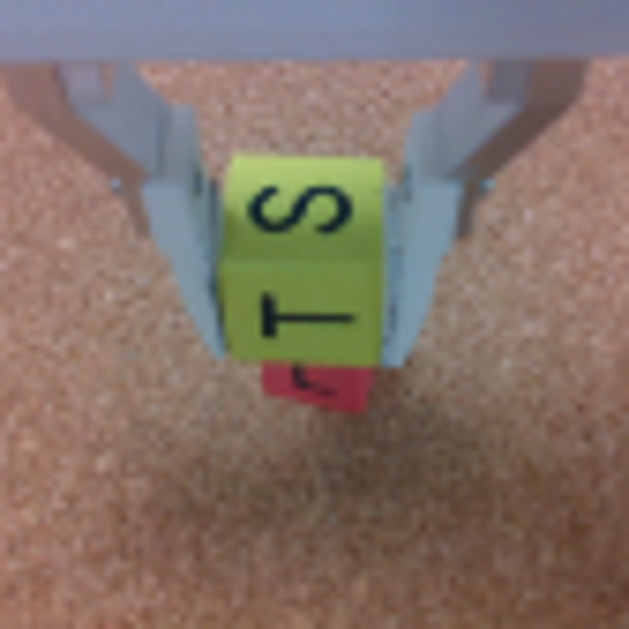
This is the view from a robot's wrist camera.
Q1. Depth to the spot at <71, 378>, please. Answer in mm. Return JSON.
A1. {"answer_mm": 258}

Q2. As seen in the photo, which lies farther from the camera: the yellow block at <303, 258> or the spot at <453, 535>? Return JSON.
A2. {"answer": "spot at <453, 535>"}

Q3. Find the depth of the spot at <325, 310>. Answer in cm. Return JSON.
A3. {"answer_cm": 17.3}

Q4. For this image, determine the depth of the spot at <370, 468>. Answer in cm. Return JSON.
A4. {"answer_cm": 23.5}

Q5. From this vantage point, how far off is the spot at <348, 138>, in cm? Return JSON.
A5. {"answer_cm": 33.1}

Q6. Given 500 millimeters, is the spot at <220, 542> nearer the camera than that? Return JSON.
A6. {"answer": true}

